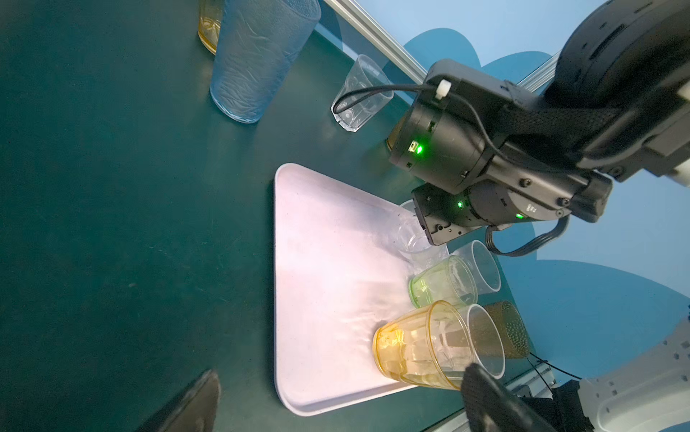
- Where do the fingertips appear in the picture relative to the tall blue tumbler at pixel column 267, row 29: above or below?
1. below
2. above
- 1. below
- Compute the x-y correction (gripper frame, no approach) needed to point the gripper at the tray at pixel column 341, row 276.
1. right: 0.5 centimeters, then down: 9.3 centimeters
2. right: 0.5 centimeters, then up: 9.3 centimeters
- 1. right: 0.5 centimeters, then down: 9.3 centimeters
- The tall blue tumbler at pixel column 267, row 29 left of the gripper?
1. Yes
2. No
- 1. Yes
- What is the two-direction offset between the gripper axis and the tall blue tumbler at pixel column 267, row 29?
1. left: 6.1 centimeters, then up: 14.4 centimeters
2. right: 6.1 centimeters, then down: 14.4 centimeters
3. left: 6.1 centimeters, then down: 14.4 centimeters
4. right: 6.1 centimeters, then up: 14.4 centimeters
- 1. left: 6.1 centimeters, then up: 14.4 centimeters
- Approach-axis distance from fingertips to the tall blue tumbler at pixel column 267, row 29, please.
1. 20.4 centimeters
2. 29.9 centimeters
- 1. 20.4 centimeters
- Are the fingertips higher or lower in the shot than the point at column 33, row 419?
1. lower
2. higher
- 2. higher
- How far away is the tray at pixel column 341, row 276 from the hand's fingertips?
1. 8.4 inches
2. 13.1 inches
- 1. 8.4 inches
